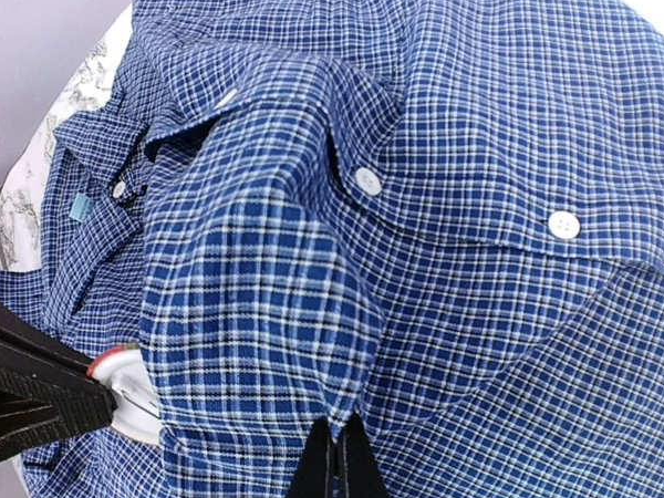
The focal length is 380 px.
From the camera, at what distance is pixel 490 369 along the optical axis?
0.136 m

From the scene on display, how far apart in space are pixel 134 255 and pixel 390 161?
168 millimetres

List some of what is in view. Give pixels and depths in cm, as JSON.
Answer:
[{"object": "garment", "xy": [478, 144], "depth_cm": 14.7}, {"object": "brooch", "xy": [127, 410], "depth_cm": 9.7}]

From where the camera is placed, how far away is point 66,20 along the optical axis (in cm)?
30.9

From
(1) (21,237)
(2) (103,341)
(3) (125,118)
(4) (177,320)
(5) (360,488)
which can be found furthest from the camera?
(1) (21,237)

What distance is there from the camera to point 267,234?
3.56 inches

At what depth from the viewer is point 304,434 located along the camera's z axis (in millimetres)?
96

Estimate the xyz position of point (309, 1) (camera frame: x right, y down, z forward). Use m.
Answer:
(-0.014, -0.161, 0.213)

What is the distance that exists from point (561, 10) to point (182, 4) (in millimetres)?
257

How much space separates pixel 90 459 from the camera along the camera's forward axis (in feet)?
0.632

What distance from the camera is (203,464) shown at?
0.098 metres

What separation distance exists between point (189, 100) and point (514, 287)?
0.163m

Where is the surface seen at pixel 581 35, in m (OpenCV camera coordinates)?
(0.131, -0.110, 0.148)

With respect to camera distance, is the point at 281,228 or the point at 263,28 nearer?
the point at 281,228

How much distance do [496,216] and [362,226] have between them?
54mm

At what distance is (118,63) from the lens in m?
0.287

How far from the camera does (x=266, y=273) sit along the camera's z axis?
9.1 cm

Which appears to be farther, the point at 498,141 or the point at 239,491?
the point at 498,141
